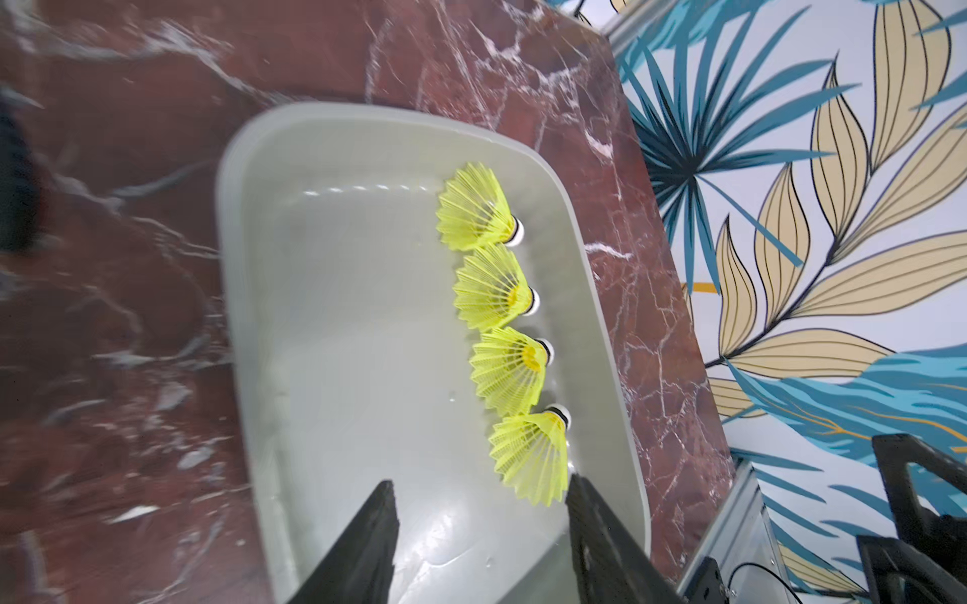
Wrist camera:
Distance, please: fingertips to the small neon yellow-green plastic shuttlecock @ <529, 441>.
Distance from the claw tips to the small neon yellow-green plastic shuttlecock @ <529, 441> is estimated at 8.0 inches.
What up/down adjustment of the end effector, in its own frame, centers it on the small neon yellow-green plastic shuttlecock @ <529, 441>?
In the gripper frame, the vertical correction needed to align with the small neon yellow-green plastic shuttlecock @ <529, 441> is 5.5 inches down.
